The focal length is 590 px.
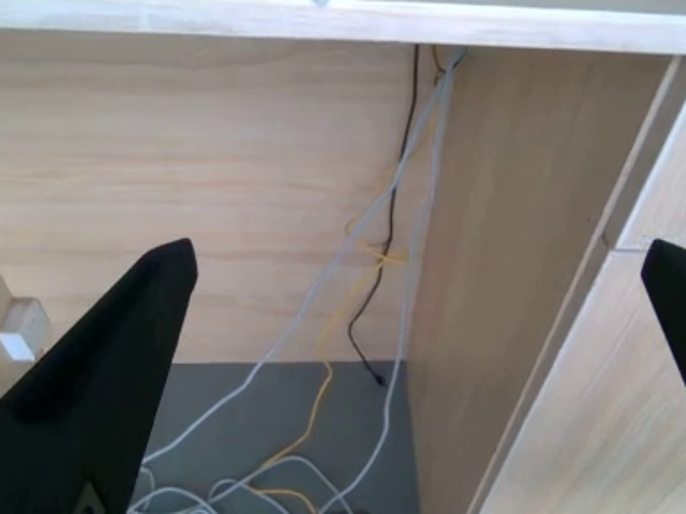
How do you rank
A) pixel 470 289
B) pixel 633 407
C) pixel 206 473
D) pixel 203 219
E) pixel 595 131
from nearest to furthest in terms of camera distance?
pixel 595 131 < pixel 633 407 < pixel 470 289 < pixel 203 219 < pixel 206 473

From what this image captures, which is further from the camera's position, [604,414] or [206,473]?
[206,473]

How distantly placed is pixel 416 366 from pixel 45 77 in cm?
70.3

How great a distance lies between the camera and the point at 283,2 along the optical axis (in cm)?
26.8

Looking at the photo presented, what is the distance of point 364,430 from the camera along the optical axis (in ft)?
3.600

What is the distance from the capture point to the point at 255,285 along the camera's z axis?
3.442 feet

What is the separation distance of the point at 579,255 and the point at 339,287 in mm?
664

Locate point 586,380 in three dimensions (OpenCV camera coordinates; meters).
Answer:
(0.194, 0.100, 0.462)

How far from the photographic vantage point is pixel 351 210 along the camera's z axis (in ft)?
3.047

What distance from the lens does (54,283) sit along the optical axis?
3.450ft

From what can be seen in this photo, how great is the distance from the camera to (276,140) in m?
0.843

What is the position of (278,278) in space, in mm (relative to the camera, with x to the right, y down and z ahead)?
(-115, 42, 1037)

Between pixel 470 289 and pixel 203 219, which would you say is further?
pixel 203 219

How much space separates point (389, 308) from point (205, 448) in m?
0.421

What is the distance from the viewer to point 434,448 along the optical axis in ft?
2.920

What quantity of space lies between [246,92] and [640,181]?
1.850 ft

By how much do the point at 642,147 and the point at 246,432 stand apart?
92.5cm

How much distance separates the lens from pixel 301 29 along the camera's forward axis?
27.9 centimetres

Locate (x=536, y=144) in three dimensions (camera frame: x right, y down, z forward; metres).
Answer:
(0.157, -0.091, 0.485)

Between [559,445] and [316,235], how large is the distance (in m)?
0.541

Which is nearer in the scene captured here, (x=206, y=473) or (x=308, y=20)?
(x=308, y=20)

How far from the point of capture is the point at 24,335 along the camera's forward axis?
1028 mm

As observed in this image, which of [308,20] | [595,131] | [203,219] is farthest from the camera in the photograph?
[203,219]
